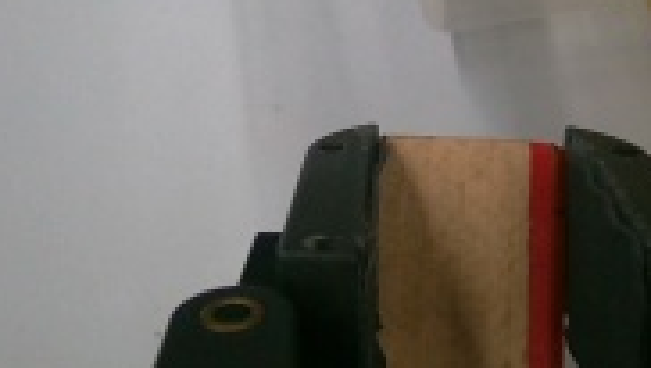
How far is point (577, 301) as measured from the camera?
7.9 cm

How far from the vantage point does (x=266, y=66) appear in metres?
0.239

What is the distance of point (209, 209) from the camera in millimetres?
232

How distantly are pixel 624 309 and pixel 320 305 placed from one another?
0.027m

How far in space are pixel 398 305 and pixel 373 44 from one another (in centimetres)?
16.4

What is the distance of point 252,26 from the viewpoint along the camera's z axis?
24.2cm

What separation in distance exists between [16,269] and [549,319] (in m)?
0.188

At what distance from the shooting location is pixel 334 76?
9.34 inches

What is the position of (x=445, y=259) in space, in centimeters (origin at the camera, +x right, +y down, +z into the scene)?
(1.3, 0.8, 8.1)

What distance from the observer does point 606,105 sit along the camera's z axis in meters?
0.231

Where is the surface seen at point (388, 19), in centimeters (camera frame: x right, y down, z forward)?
(2.0, -5.2, 24.0)

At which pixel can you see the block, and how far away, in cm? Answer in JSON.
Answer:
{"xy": [466, 276], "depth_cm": 8.1}

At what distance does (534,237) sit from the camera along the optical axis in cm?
8.0

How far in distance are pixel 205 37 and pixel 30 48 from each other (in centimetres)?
5.4

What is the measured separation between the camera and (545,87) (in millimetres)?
233
